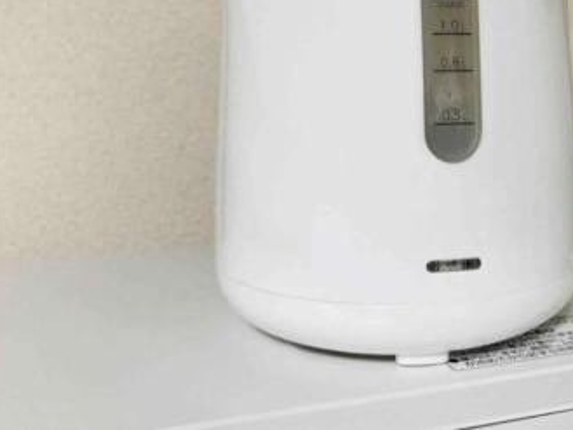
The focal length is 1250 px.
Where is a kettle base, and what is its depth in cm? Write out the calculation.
Location: (397, 321)
Endpoints: (244, 317), (565, 303)
Span in pixels = sqrt((565 - 244)^2 + (317 - 303)^2) = 321 px
Actual span ≈ 12.4 cm
Depth = focal length * actual span / span in pixels = 1250 * 12.4 / 321 = 48.3 cm
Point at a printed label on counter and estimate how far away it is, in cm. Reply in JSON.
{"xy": [565, 336], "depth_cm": 52.0}
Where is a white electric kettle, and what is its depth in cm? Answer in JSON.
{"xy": [415, 82], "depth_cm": 47.8}
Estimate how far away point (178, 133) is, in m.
0.73
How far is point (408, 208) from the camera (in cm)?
47.5
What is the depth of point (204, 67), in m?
0.73
